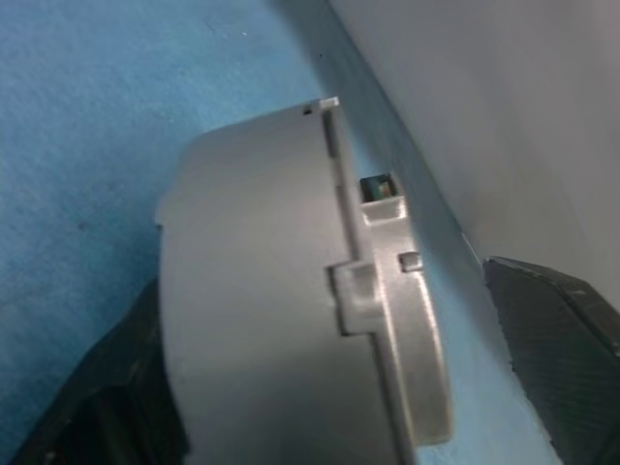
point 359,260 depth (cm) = 6
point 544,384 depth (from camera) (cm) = 8
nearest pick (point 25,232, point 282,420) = point 282,420
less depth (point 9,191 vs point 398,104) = point 9,191
